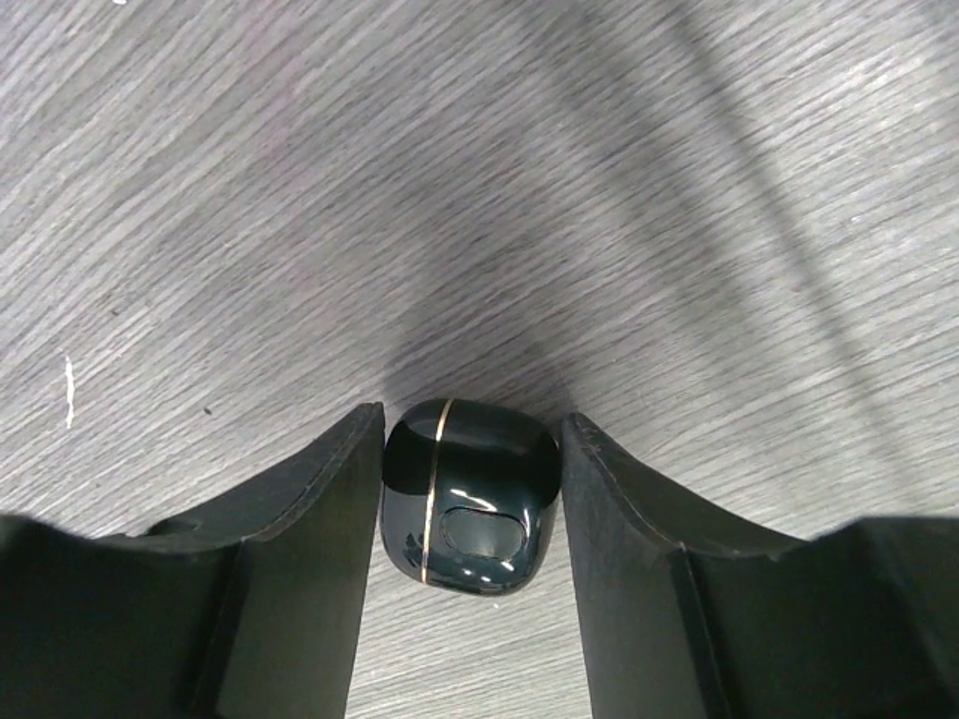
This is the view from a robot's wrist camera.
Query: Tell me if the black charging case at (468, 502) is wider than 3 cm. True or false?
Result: True
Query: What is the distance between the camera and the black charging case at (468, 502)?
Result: Somewhere near 134 mm.
